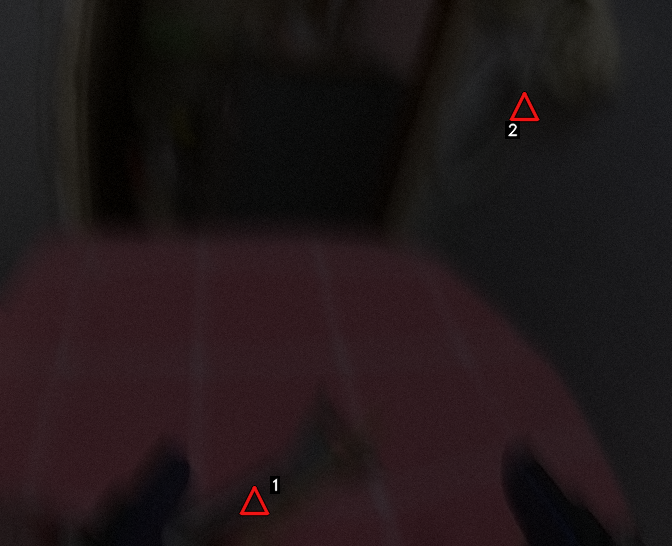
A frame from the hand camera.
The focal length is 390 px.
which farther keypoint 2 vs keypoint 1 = Keypoint 2
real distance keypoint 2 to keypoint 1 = 74.8 cm
